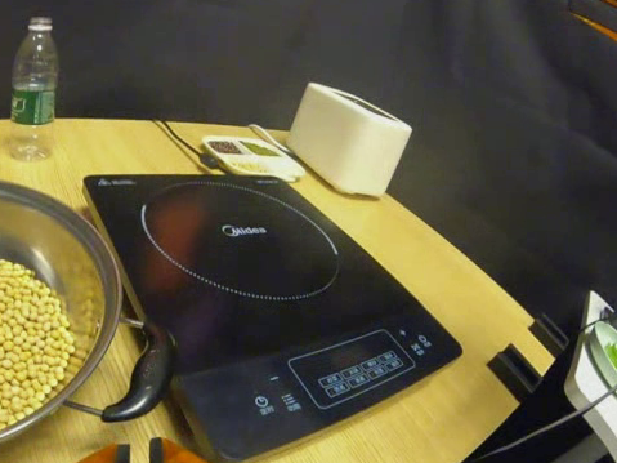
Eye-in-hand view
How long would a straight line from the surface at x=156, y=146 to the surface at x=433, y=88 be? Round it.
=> approximately 81 cm
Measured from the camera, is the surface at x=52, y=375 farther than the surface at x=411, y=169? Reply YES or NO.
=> NO
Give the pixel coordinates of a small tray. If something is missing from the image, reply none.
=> x=251, y=155
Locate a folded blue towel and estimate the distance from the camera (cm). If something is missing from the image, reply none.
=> none
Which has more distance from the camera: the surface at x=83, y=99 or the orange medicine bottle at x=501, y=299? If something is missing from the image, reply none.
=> none
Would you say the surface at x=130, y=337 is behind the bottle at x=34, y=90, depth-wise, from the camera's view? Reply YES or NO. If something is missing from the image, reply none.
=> NO
